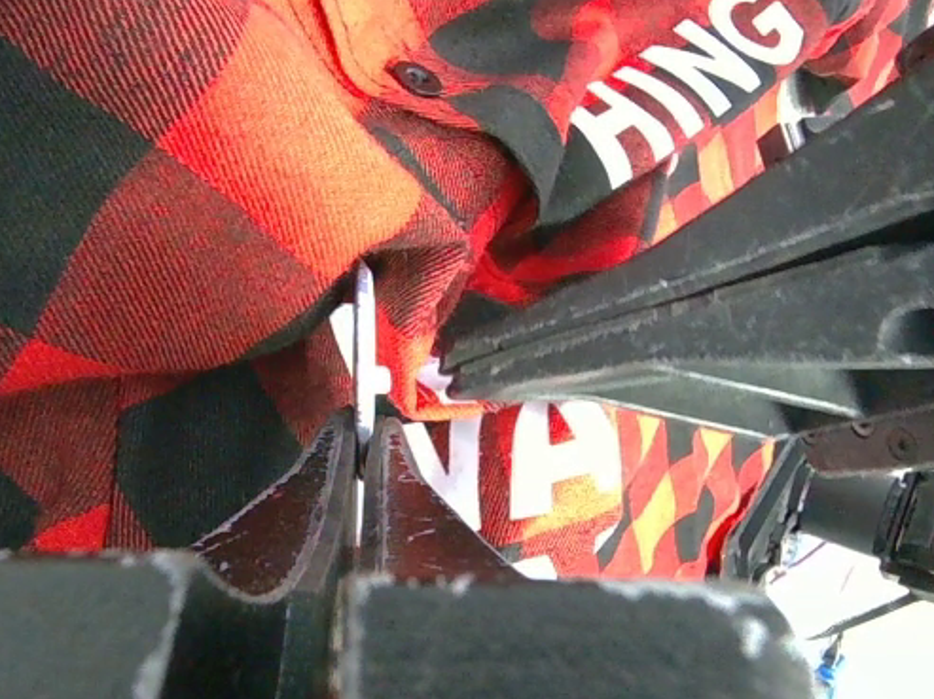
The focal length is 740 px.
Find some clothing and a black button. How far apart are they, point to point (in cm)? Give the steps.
Clothing: pixel (112, 122), depth ≈ 10.8 cm
Black button: pixel (412, 74), depth ≈ 17.6 cm
Offset across the image ≈ 5.5 cm
Depth offset = 17.6 − 10.8 = 6.8 cm
Distance = √(offset across the image² + depth offset²) = √(5.5² + 6.8²) = 8.7 cm
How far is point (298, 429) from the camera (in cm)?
16.5
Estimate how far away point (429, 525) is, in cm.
8.9
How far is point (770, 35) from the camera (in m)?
0.260
